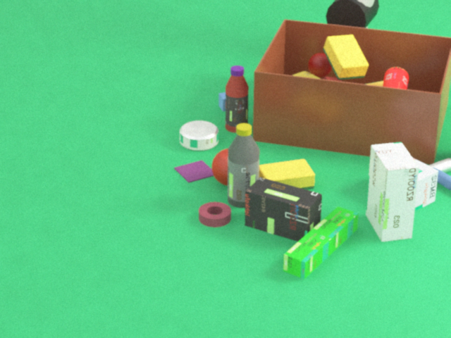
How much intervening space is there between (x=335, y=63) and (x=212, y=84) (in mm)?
363

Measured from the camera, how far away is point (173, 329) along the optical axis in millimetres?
2031

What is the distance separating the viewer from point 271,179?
7.887ft

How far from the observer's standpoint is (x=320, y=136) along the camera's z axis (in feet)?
8.424

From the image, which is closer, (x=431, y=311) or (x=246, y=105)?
(x=431, y=311)

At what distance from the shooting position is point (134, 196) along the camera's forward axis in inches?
94.85

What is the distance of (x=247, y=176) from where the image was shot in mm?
2337

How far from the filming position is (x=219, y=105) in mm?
2761

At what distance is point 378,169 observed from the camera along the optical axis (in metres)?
2.243

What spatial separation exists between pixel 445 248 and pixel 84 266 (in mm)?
688

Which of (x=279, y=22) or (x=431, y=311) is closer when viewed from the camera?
(x=431, y=311)

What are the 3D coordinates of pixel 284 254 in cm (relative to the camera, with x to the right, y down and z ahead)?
(10.8, 15.7, 216.4)

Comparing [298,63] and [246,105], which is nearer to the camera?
[246,105]

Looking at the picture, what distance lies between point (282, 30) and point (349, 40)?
0.175 meters

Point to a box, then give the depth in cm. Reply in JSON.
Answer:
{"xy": [282, 209], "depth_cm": 225.2}

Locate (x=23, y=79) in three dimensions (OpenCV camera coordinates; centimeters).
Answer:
(-49.4, -21.8, 287.8)

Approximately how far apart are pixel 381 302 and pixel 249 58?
105.7cm

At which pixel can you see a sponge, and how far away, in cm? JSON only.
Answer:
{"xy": [345, 57], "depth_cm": 262.7}

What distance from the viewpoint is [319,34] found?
2.774m
